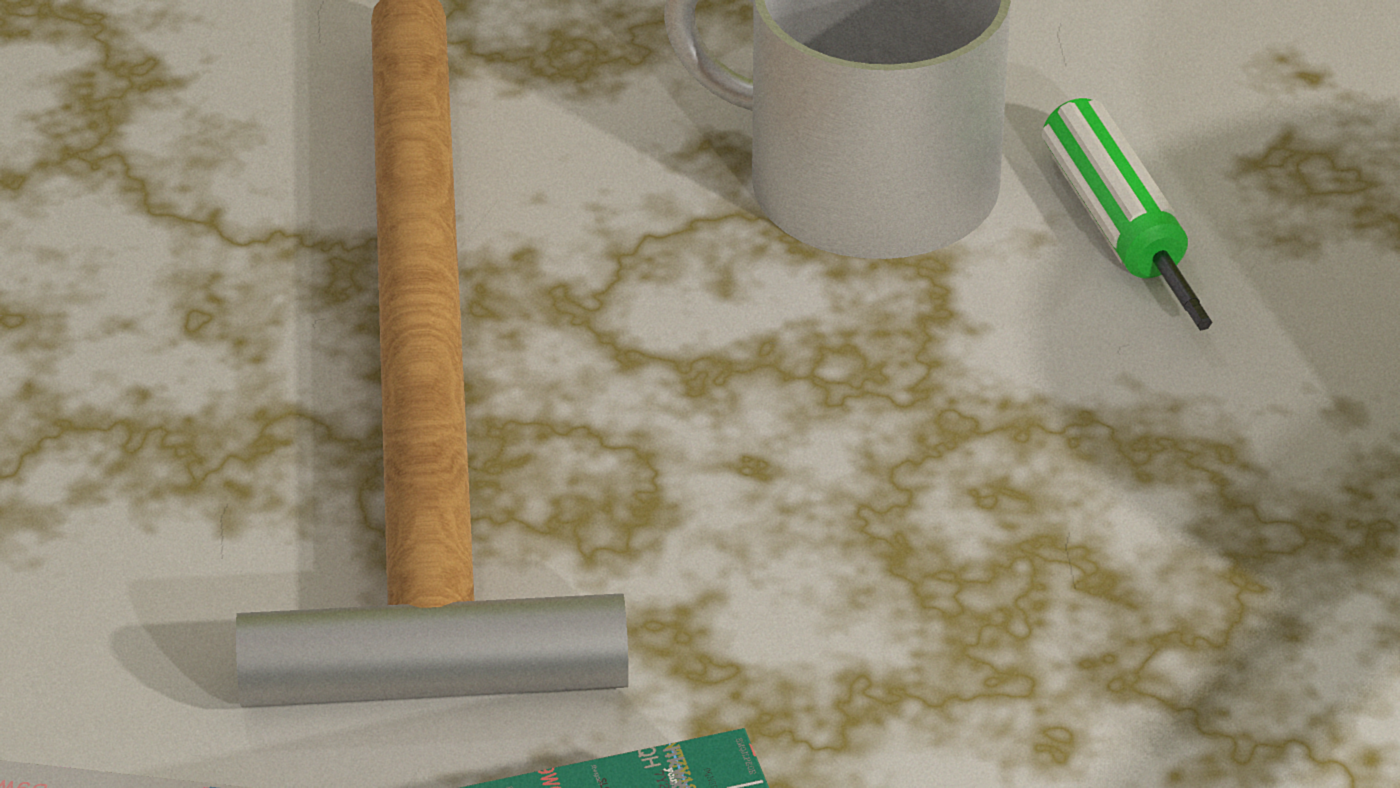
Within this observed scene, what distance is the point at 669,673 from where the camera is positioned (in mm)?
1271

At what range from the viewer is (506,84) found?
1.477 metres

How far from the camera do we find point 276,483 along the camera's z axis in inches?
52.39

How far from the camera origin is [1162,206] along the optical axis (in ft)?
4.574

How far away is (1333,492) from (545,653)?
0.823ft

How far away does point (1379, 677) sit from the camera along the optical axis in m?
1.269

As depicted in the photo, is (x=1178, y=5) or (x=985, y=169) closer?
(x=985, y=169)

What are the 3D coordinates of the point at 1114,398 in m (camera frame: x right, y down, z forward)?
(0.127, 0.001, 1.359)

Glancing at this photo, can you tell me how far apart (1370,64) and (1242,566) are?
0.251 metres

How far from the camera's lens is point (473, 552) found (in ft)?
4.292

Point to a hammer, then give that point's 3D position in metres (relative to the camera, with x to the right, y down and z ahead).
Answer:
(425, 457), at (-0.081, 0.019, 1.302)

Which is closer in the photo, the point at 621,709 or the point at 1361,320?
the point at 621,709

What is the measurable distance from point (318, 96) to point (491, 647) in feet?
0.953

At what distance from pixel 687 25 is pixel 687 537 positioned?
0.202 m

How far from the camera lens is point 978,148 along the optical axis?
4.585 feet

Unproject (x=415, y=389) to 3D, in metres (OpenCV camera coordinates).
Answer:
(-0.085, -0.001, 1.324)

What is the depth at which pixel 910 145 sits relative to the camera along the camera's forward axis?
4.526 ft

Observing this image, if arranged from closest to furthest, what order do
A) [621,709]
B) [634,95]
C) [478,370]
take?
[621,709] → [478,370] → [634,95]
